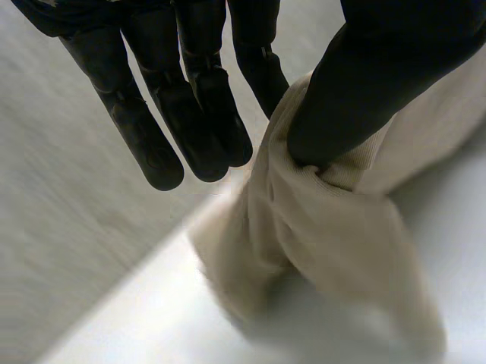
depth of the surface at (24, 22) around 20.6 in
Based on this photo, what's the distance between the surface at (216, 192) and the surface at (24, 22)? around 18.6 in
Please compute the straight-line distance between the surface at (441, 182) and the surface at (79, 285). around 22.5 in
